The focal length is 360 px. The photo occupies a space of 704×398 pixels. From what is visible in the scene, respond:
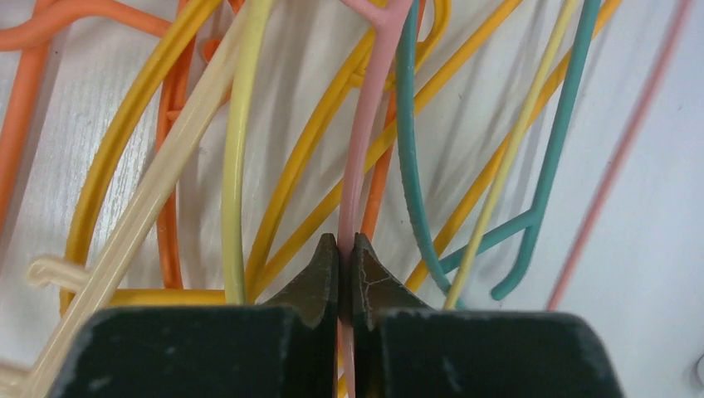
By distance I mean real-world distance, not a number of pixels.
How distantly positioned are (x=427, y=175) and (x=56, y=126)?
16.2 cm

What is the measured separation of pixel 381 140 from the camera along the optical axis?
16.4cm

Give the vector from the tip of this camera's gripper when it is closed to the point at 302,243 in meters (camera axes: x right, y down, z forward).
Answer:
(-0.020, 0.003, 0.011)

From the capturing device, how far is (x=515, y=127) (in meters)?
0.185

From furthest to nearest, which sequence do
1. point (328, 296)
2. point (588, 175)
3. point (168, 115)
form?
point (588, 175) → point (168, 115) → point (328, 296)

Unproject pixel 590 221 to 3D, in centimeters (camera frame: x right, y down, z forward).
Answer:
(14.8, 1.3, 21.9)

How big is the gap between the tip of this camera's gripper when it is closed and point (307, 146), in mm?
42

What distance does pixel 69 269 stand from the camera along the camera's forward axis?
0.126 metres

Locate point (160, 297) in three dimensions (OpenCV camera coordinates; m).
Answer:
(-0.072, 0.037, 0.135)

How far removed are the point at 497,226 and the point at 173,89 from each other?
173 mm

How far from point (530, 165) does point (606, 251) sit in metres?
0.085

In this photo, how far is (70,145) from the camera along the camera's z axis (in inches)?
5.58

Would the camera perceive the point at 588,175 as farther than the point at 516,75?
Yes

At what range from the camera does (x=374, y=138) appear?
17.2 cm

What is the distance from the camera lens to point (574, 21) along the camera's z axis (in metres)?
0.193

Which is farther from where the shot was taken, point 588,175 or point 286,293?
point 588,175

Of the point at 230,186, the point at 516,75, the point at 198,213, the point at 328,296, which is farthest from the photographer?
the point at 516,75

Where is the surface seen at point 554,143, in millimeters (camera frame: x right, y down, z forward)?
(113, -32, 197)

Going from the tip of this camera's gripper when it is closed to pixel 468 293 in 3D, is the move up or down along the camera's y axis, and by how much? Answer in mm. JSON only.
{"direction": "down", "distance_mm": 36}

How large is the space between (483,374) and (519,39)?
20.1 cm

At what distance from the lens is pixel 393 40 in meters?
0.116

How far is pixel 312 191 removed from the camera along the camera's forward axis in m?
0.169

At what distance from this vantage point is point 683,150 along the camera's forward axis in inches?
9.11

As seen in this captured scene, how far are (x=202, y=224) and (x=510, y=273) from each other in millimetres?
169

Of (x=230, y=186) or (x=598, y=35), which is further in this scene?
(x=598, y=35)

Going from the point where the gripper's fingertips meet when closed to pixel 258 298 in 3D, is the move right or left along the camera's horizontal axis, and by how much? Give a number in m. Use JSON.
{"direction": "left", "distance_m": 0.041}

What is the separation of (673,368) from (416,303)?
30.5 centimetres
